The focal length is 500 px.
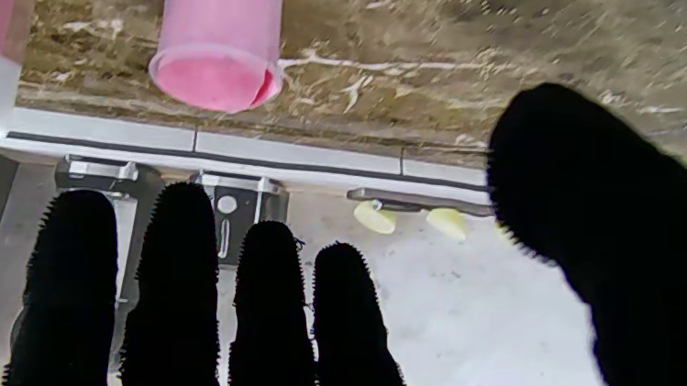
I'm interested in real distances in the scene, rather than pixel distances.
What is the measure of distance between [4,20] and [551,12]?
0.951ft

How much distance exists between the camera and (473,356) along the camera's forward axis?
52.3 centimetres

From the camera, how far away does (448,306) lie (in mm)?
541

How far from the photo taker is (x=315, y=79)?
0.405 meters

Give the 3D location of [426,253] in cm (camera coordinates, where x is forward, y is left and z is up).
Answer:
(56.6, -8.8, -6.7)

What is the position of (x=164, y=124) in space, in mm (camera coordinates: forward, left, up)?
(521, 191, 74)

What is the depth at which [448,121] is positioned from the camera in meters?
0.479

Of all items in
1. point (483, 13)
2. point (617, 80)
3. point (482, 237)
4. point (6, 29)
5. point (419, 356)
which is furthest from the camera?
point (482, 237)

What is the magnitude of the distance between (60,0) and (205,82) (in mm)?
152

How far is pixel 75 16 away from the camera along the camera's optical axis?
329 mm

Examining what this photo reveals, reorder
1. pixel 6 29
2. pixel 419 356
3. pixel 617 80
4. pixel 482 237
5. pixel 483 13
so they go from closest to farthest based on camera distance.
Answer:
pixel 6 29 → pixel 483 13 → pixel 617 80 → pixel 419 356 → pixel 482 237

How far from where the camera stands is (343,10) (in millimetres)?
320

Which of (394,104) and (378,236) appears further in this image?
(378,236)

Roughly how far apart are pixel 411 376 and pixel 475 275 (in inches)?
5.55

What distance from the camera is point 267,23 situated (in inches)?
9.53

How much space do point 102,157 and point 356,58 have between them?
312 mm

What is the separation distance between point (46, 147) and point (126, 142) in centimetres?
8.6

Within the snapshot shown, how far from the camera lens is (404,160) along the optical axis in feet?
1.905

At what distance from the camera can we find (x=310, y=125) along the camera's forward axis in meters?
0.497

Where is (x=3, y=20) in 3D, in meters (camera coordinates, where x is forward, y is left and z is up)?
(0.182, 0.132, 0.067)

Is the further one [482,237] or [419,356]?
[482,237]

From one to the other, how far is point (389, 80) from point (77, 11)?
0.755 feet

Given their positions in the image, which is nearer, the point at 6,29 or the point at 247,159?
the point at 6,29
